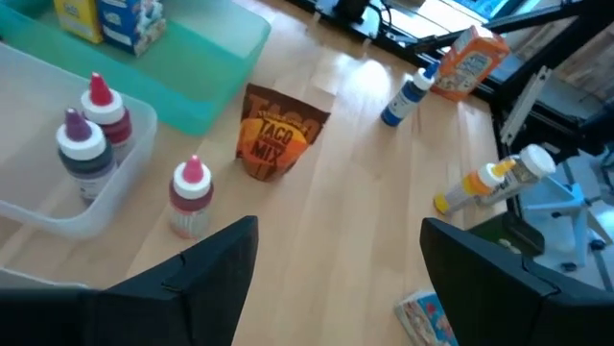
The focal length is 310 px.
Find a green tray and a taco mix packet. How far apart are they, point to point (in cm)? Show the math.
Green tray: pixel (188, 75), depth ≈ 40.7 cm
Taco mix packet: pixel (282, 121), depth ≈ 29.9 cm
Offset across the image ≈ 15.6 cm
Depth offset = 40.7 - 29.9 = 10.8 cm
Distance = √(offset across the image² + depth offset²) = √(15.6² + 10.8²) = 19.0 cm
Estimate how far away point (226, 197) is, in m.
0.342
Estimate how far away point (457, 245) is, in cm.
8.4
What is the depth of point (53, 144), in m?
0.302
